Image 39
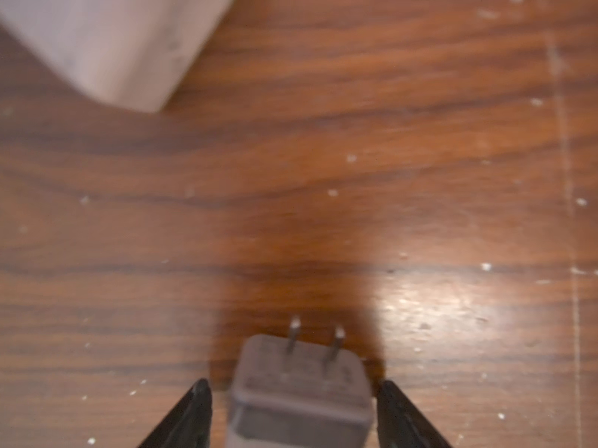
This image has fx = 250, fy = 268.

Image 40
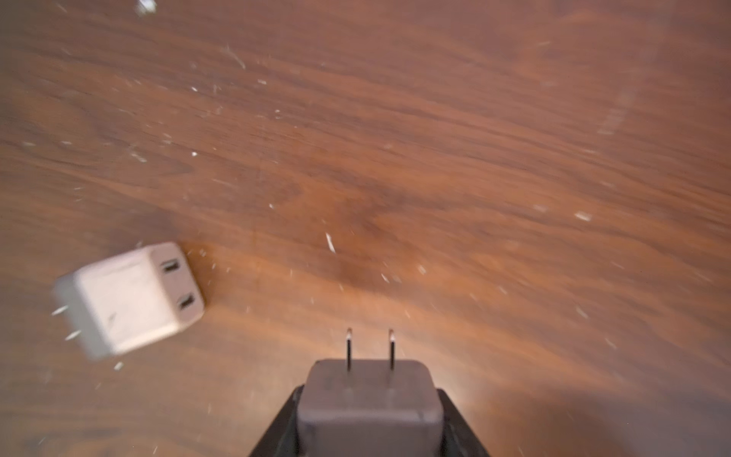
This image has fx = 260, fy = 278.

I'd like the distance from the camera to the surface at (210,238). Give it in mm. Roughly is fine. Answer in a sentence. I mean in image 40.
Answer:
The range from the camera to the surface at (210,238) is 139 mm.
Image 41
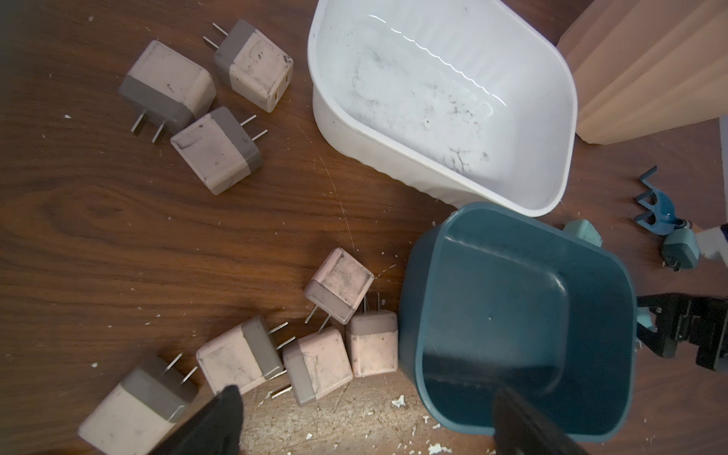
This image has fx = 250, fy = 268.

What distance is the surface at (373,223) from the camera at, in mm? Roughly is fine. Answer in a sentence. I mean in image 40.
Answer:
From the lens, the surface at (373,223) is about 140 mm away.
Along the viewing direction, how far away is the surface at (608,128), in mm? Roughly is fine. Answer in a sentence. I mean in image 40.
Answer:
The camera sees the surface at (608,128) at a depth of 139 mm.
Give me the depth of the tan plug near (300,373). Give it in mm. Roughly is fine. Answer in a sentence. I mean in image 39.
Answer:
The depth of the tan plug near (300,373) is 74 mm.
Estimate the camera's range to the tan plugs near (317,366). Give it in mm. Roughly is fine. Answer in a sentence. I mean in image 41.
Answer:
The range from the camera to the tan plugs near (317,366) is 189 mm.
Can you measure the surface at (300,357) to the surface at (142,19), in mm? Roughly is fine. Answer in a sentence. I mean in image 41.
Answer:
The distance from the surface at (300,357) to the surface at (142,19) is 265 mm.
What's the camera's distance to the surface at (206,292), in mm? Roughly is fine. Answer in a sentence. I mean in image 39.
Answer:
The z-distance from the camera to the surface at (206,292) is 82 mm.
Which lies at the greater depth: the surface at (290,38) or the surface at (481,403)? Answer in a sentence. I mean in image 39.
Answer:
Ranking the surface at (290,38) and the surface at (481,403) by depth, the farther comes out as the surface at (481,403).
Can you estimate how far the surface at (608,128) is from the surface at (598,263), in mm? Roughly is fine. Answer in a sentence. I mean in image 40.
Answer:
The estimated distance from the surface at (608,128) to the surface at (598,263) is 69 mm.
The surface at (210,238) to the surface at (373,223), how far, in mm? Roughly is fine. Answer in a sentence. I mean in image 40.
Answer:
A straight line from the surface at (210,238) to the surface at (373,223) would be 89 mm long.
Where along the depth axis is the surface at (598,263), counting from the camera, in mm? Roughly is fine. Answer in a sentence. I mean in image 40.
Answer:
The depth at the surface at (598,263) is 147 mm.
